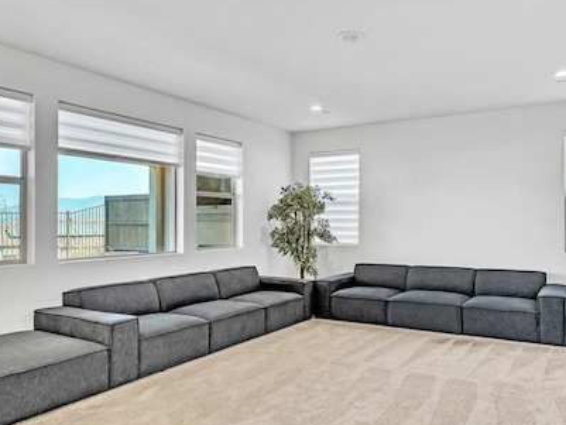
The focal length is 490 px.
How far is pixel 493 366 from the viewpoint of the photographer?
3.95 m

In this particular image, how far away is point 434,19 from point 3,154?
3.54m

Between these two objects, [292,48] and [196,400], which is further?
[292,48]

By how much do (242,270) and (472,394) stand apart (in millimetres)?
3324

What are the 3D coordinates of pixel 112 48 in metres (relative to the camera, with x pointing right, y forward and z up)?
(-1.37, 4.15, 1.32)

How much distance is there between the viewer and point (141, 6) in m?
3.34

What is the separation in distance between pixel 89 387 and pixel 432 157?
477 centimetres

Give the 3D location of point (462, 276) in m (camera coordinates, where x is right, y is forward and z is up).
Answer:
(2.20, 5.78, -0.78)

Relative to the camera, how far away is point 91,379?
11.6ft

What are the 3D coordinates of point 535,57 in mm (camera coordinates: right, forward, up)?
(2134, 3970, 1311)

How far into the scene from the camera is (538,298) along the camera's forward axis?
4686 mm

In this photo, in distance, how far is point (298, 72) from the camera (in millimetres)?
4633

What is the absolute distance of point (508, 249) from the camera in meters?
5.72

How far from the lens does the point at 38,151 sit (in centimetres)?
438

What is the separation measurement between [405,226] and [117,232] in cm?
362

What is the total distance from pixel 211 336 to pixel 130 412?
4.50 feet

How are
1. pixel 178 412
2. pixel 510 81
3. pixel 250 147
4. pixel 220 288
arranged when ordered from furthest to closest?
pixel 250 147 → pixel 220 288 → pixel 510 81 → pixel 178 412

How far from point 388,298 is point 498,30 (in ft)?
10.6

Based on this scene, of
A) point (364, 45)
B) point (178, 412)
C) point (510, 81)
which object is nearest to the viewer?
point (178, 412)

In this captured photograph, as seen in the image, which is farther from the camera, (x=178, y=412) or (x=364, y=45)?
(x=364, y=45)

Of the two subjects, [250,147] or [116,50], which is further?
[250,147]

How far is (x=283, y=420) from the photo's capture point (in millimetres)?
2991

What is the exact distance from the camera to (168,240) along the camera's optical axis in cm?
570
